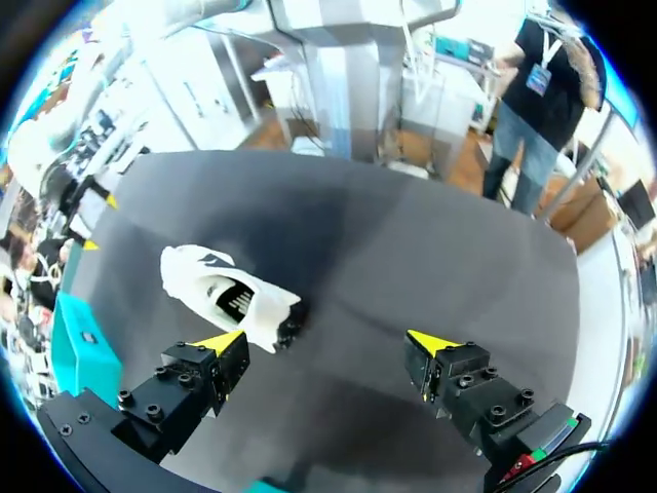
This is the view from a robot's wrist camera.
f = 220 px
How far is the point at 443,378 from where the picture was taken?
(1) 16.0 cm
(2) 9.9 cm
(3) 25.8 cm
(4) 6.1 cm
4

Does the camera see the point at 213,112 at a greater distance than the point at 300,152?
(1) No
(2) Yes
2

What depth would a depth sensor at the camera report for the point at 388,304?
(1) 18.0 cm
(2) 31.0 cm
2

